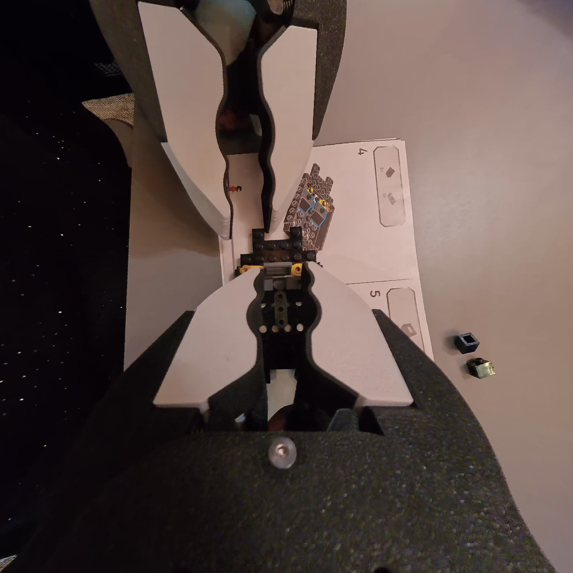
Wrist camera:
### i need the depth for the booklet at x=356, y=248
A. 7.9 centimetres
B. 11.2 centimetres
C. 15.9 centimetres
C.

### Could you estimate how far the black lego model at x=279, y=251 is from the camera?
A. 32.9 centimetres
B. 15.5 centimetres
B.

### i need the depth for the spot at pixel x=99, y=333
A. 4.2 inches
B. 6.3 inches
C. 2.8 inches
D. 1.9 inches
B.

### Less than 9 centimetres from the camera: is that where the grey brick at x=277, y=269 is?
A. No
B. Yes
A.

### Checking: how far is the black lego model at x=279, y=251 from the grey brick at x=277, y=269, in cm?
1.4 centimetres.

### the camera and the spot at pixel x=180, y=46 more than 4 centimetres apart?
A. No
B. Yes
B.

